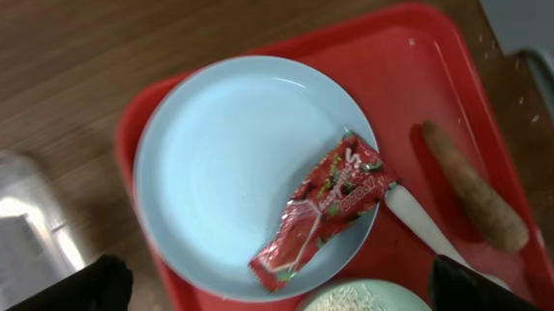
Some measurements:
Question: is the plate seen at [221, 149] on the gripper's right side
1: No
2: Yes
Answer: 1

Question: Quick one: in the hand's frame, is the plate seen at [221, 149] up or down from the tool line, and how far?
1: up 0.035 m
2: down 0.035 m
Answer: 2

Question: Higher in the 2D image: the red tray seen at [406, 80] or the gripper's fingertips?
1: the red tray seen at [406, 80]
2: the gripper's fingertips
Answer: 1

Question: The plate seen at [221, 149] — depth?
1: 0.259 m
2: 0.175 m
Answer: 1

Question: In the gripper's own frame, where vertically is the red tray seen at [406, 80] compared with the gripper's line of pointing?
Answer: up 0.011 m

